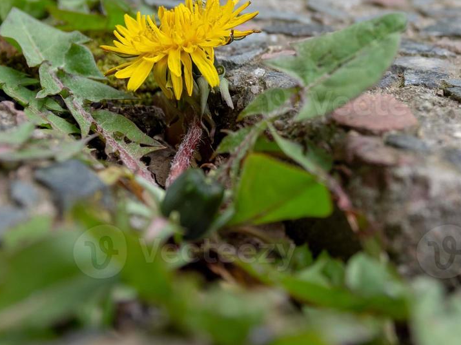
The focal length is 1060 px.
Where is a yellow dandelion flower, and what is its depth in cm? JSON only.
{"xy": [179, 42], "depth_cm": 23.9}
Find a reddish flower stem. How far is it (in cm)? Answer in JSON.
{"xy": [186, 149], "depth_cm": 24.4}
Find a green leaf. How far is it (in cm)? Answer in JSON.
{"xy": [341, 62], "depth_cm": 23.0}
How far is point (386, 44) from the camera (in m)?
0.224
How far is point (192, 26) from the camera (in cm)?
23.9
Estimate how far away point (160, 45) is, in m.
0.240
